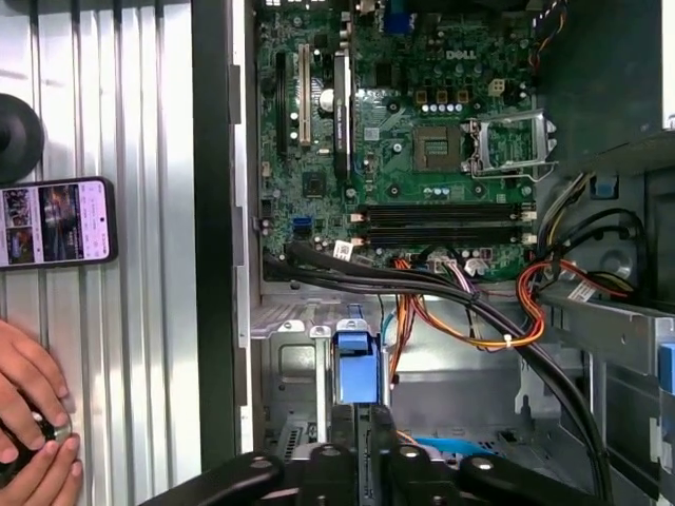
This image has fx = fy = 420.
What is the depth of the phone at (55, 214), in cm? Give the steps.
Actual span ≈ 7.8 cm
Edges: (53, 182), (59, 266)
Apparent span = √((59 - 53)² + (266 - 182)²) = 84 px
Distance = focal length × actual span / apparent span = 420 × 7.8 / 84 = 39.0 cm
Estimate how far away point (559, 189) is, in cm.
38.0
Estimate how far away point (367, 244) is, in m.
0.366
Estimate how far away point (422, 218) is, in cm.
36.8
